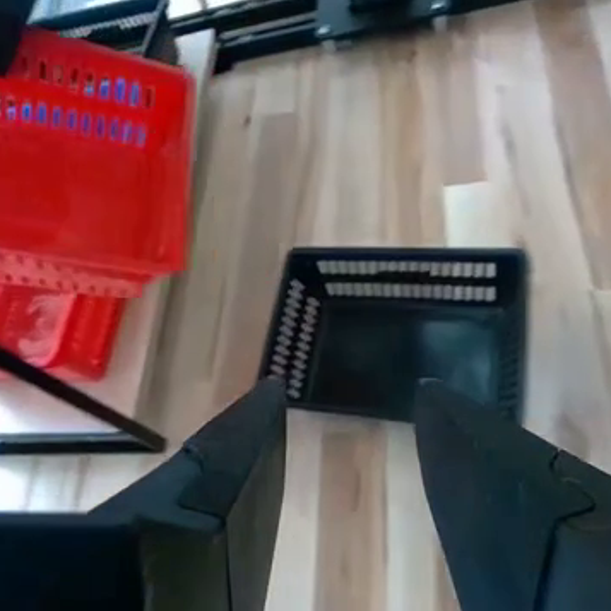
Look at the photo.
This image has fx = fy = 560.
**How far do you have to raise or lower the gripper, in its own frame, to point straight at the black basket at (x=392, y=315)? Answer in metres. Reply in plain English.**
It's 0.086 meters down.

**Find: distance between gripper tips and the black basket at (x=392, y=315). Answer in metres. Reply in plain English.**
Something like 0.298 meters.

